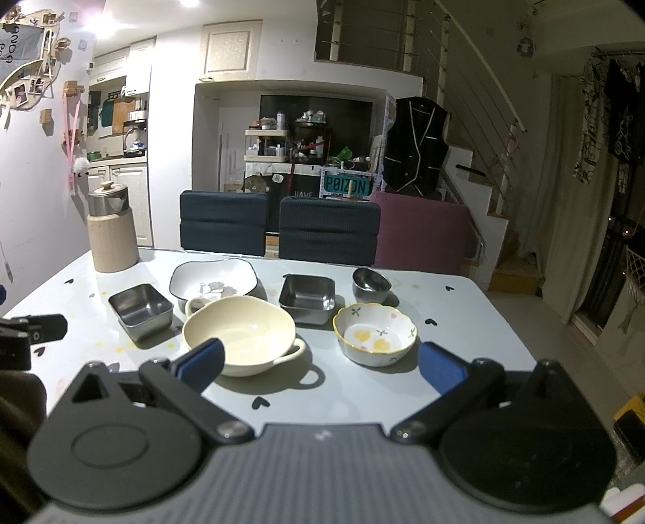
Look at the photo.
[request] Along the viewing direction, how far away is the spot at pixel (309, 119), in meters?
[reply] 1.977 meters
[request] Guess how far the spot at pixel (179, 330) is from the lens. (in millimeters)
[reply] 494 millimeters
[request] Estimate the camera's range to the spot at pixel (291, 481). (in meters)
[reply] 0.042 meters
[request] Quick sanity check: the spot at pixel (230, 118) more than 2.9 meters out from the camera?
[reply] no
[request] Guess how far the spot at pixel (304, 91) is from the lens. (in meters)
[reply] 2.079 meters
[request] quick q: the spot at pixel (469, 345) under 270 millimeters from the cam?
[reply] no
